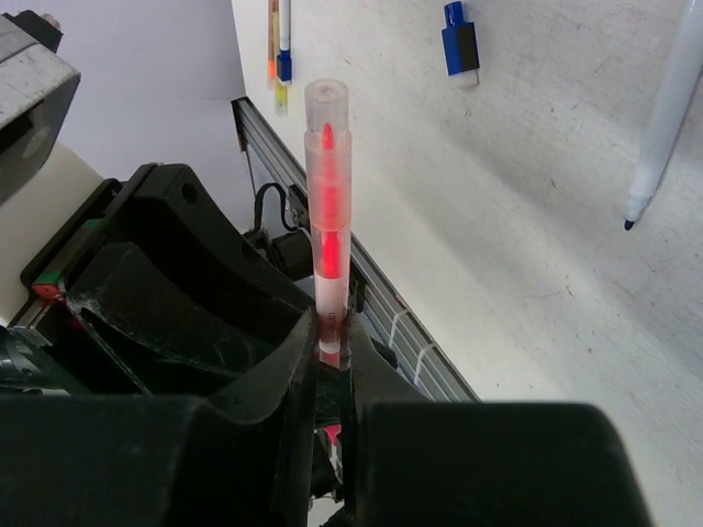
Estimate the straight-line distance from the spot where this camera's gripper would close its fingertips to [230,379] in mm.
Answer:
43

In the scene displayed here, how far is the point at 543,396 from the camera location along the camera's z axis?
275 millimetres

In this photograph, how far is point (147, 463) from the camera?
3.2 cm

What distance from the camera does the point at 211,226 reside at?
0.507 ft

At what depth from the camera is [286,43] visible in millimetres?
428

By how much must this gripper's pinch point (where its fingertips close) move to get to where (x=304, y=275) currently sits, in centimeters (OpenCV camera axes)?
(-5.3, -1.0, 39.3)

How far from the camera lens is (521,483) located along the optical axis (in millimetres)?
30

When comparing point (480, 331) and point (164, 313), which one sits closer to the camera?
point (164, 313)

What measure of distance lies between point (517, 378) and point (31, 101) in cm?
29.2

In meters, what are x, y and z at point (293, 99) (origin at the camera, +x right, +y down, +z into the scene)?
(-0.065, -0.191, 0.479)

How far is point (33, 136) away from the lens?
0.102m

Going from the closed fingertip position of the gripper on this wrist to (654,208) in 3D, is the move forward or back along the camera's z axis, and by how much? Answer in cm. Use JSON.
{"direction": "forward", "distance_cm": 1.9}

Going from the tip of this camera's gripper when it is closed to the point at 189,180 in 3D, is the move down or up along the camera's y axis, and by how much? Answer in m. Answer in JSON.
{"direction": "up", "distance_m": 0.048}

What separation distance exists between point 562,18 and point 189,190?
163 millimetres

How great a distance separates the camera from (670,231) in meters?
0.166

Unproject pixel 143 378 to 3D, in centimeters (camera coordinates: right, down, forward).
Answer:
(-6.7, 3.5, 13.7)

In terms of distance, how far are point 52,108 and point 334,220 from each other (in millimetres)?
72

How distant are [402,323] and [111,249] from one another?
0.348m

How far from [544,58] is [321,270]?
0.484ft

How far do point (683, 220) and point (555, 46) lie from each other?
88 mm

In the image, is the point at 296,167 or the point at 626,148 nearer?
the point at 626,148

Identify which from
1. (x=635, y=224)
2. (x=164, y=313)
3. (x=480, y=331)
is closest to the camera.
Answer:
(x=164, y=313)

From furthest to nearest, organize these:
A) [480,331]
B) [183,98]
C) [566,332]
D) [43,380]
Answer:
[183,98] → [480,331] → [566,332] → [43,380]

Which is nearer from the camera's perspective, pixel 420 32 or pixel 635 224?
pixel 635 224

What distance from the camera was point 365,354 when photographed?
10.3 cm

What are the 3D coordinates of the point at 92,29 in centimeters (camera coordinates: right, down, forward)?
(-33.1, -30.8, 54.3)

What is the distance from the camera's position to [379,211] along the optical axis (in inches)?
15.38
